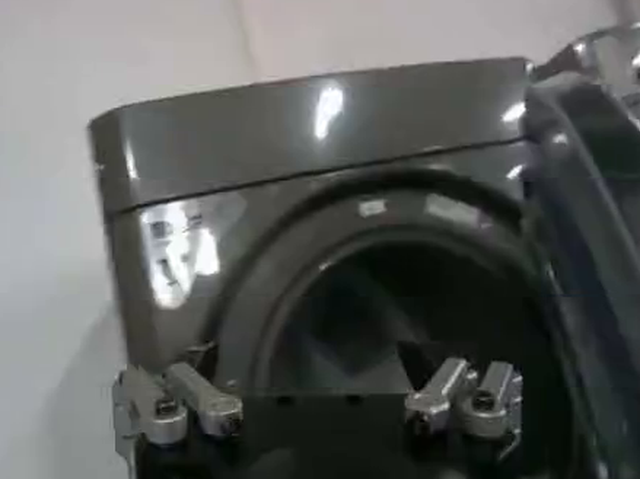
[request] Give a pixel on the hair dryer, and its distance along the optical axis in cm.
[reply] Not in frame
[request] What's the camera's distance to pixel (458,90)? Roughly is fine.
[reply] ~69 centimeters
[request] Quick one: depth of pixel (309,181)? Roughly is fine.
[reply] ~58 centimeters
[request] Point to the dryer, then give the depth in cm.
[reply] (305,128), 59 centimeters
